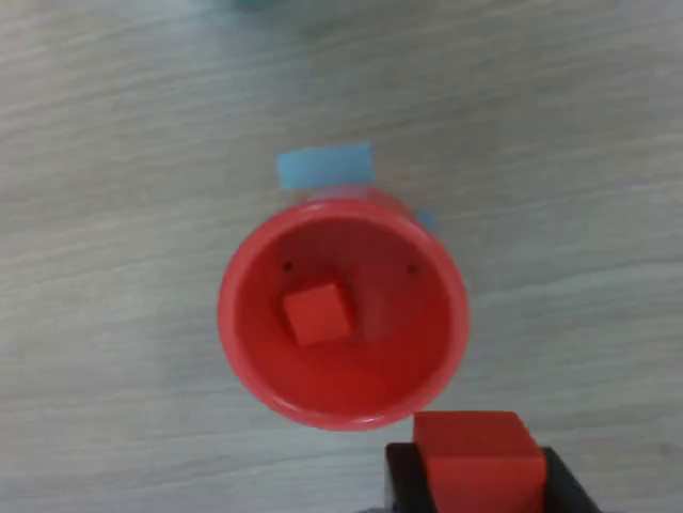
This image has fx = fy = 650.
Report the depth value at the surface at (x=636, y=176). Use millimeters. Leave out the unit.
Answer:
297
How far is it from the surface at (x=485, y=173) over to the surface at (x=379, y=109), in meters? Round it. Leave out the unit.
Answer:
0.06
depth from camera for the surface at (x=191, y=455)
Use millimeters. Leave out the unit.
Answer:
357
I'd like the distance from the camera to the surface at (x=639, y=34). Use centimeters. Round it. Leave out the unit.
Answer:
28
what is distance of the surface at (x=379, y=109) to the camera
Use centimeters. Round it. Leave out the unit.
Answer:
29
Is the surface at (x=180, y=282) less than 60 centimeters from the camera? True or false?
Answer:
true
